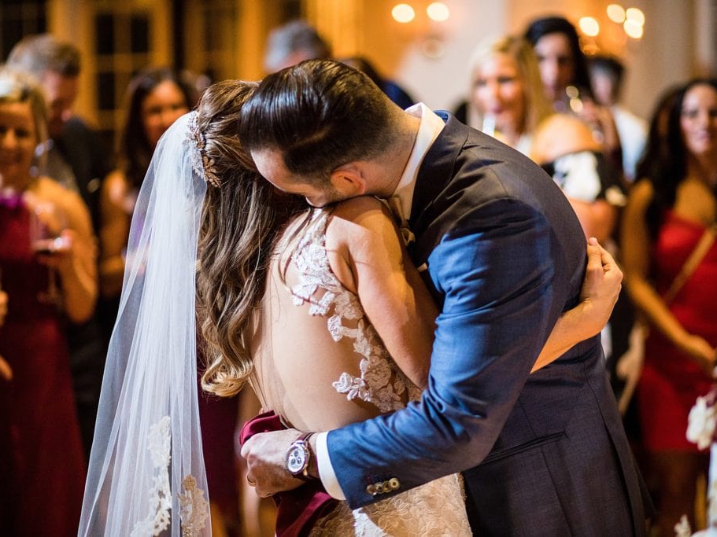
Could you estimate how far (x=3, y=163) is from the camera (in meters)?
3.29

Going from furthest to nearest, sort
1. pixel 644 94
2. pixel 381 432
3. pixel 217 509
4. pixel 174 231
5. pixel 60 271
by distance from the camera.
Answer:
1. pixel 644 94
2. pixel 217 509
3. pixel 60 271
4. pixel 174 231
5. pixel 381 432

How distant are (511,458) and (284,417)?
0.47 metres

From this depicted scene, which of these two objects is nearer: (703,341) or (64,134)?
(703,341)

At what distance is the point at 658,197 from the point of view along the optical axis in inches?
153

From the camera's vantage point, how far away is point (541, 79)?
389 cm

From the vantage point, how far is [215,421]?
13.2 ft

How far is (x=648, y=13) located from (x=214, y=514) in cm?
582

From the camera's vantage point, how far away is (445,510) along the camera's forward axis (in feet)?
6.12

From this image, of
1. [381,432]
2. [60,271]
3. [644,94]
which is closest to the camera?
[381,432]

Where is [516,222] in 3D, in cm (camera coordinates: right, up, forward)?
(28, 8, 163)

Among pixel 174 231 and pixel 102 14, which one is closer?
pixel 174 231

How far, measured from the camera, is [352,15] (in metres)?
7.28

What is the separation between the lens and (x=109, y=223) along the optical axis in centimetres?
427

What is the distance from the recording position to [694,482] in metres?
3.73

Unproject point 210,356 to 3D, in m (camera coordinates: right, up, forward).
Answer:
(-0.34, -0.20, 2.10)

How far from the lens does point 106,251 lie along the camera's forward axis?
426 centimetres

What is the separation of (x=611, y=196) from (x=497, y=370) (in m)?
2.07

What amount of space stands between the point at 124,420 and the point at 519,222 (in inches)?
42.0

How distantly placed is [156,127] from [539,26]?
69.9 inches

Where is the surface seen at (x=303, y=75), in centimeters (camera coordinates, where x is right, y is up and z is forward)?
(-10, 35, 166)

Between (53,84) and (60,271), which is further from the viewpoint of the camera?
(53,84)

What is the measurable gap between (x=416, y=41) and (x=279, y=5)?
1595mm
